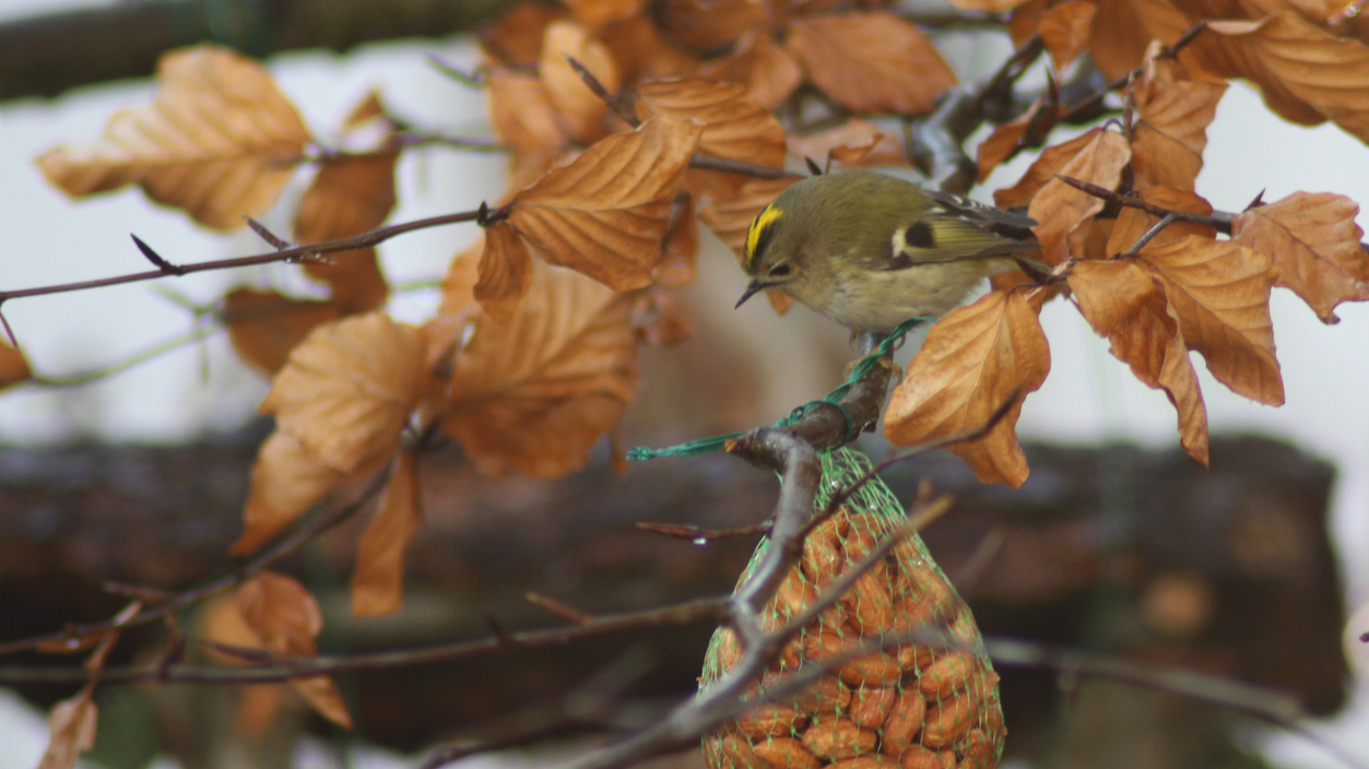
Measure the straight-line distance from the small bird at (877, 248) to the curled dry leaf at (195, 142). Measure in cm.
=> 20.0 centimetres
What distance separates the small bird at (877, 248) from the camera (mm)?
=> 483 millimetres
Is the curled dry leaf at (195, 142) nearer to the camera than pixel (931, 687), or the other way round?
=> pixel (931, 687)
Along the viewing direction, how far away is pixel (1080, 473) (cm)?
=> 59.0 centimetres
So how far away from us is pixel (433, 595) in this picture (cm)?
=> 59.6 centimetres
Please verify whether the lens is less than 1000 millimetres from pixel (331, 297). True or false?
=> true
